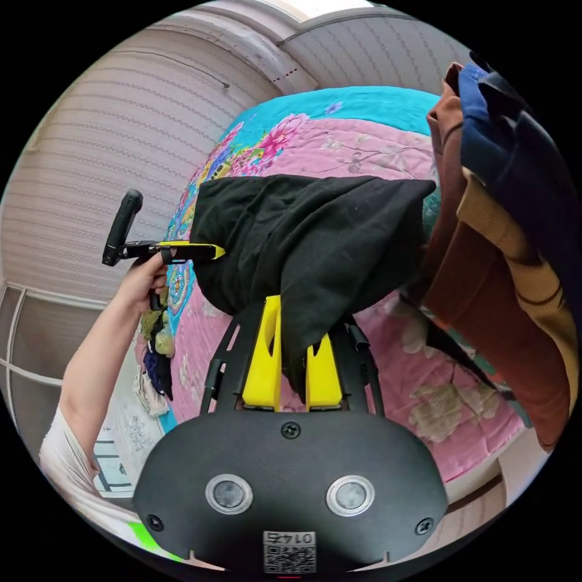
Q1. Find the distance between the spot at pixel (394, 373) and the camera.
A: 2.8 cm
B: 22.3 cm
C: 11.2 cm
D: 5.6 cm
A1. B

Q2. i need the depth for the spot at pixel (431, 393)
A: 10.3 cm
B: 18.0 cm
C: 31.5 cm
A2. B

Q3. how far the spot at pixel (254, 172) from the spot at pixel (394, 373)
A: 78.3 cm
B: 130.8 cm
A3. A

Q4. Which of the two, the spot at pixel (231, 162) or the spot at pixel (214, 156), is further from the camera?
A: the spot at pixel (231, 162)
B: the spot at pixel (214, 156)
A4. B

